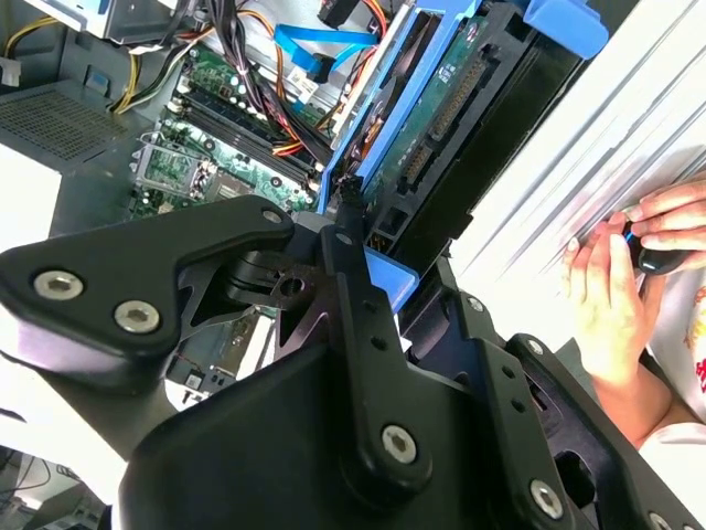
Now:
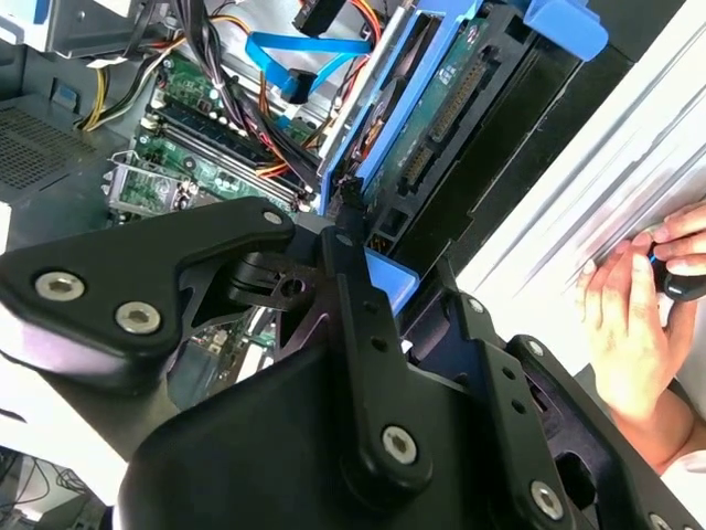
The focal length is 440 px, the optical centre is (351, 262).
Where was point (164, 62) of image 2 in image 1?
[191, 51]
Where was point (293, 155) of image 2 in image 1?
[307, 134]
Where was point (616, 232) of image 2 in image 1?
[595, 213]
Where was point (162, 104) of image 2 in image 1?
[188, 89]
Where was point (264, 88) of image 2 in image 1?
[280, 77]
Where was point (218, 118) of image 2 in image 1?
[238, 103]
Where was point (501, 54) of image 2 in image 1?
moved
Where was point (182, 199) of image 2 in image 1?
[201, 177]
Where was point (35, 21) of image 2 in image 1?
[99, 11]
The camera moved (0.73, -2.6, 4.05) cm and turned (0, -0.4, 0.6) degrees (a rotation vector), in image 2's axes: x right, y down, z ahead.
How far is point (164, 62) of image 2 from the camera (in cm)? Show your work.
Same point in image 1: (191, 51)
Lens distortion: small
Without the rotation = (191, 51) rotated by (0, 0.4, -0.6) degrees = (192, 53)
Parallax in x = 192 − 164 = 28 px
Pixels from centre = 192 − 351 = -159 px
Depth = (focal length × move right − pixels from centre × move ahead) / parallax = (440 × 0.73 − (-159) × 4.05) / 28 = (321.2 − (-643.95)) / 28 = 965.15 / 28 = 34.5 cm
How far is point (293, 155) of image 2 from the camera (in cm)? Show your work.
Same point in image 1: (307, 134)
Lens distortion: small
Without the rotation = (307, 134) rotated by (0, 0.4, -0.6) degrees = (309, 135)
Parallax in y = 135 − 155 = -20 px
Pixels from centre = 135 − 262 = -127 px
Depth = (focal length × move down − pixels from centre × move ahead) / parallax = (440 × (-2.6) − (-127) × 4.05) / (-20) = (-1144 − (-514.35)) / (-20) = -629.65 / (-20) = 31.5 cm
